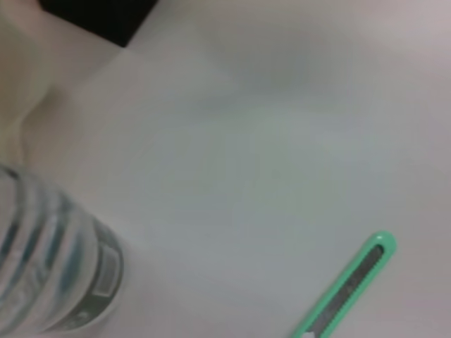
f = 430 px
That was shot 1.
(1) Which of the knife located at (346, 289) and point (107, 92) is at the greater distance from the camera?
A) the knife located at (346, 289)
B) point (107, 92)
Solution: B)
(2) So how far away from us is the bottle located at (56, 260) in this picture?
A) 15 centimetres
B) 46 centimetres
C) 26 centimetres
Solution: A)
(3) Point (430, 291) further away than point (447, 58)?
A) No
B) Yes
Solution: A)
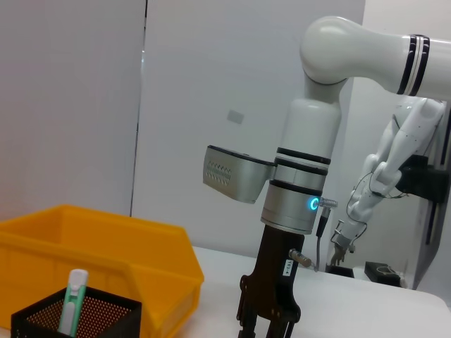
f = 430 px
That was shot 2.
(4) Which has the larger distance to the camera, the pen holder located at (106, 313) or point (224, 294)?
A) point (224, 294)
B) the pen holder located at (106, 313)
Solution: A)
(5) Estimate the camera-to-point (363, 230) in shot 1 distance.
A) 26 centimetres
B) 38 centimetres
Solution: A)
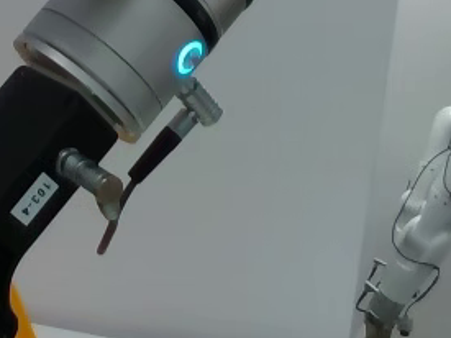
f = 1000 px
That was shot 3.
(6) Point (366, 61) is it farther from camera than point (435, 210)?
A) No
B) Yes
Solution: A)
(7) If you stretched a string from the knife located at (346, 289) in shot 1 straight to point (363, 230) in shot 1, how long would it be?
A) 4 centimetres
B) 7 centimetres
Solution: A)
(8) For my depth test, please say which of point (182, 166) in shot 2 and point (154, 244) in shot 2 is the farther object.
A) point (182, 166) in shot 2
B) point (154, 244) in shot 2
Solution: A)
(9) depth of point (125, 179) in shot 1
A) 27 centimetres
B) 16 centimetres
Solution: A)
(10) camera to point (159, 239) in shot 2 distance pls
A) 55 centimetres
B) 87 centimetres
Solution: A)
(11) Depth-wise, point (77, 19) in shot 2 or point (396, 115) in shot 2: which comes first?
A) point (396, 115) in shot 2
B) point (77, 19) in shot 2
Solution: B)
